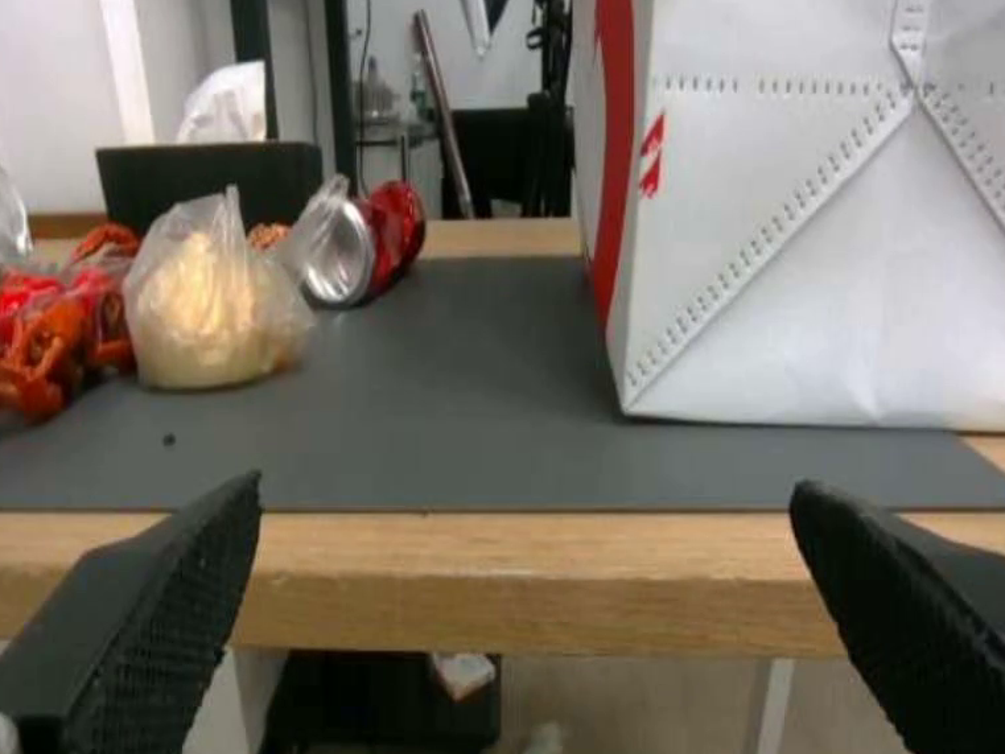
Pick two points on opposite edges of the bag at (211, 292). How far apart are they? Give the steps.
Physical size ≈ 7.9 cm
Edges: (128, 320), (284, 269)
Size in the image = sqrt((284 - 128)^2 + (320 - 269)^2) = 164 px
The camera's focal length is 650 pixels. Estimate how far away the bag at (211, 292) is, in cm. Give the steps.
Depth = focal length * physical size / size in the image = 650 * 7.9 / 164 = 31.3 cm
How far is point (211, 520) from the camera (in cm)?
10.2
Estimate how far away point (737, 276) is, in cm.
24.3
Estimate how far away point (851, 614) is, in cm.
10.7
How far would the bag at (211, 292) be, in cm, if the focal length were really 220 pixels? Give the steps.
Depth = focal length * physical size / size in the image = 220 * 7.9 / 164 = 10.6 cm
